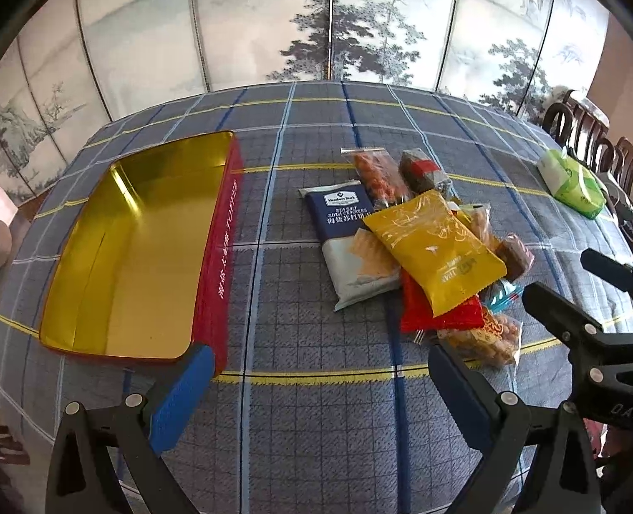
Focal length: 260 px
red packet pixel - (427, 317)
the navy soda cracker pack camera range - 211 mm
